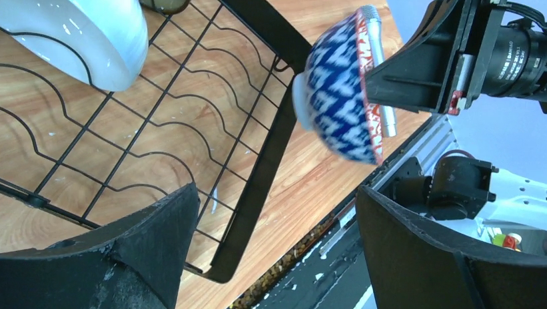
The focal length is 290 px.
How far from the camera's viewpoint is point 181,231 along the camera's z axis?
0.121 m

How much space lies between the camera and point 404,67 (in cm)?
25.1

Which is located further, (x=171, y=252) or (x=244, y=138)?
(x=244, y=138)

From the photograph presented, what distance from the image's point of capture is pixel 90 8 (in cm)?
17.2

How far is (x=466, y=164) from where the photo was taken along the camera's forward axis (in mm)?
413

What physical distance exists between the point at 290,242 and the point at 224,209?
0.105m

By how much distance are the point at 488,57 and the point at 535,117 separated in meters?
0.511

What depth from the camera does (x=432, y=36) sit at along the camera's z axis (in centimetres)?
23.7

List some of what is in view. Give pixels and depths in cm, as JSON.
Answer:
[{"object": "bowl", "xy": [338, 108], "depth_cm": 18.6}]

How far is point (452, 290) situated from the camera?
6.7 cm

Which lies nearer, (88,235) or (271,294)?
(88,235)

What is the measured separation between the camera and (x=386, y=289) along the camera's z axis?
106mm

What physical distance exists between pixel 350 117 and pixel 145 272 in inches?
5.63

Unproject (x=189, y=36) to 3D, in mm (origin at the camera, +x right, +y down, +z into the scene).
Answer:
(-97, -136, 334)

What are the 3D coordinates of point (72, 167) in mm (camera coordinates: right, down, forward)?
(-175, 11, 252)

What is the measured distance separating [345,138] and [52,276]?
170 mm

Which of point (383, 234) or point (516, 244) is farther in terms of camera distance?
point (516, 244)

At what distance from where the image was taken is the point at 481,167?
0.404 meters
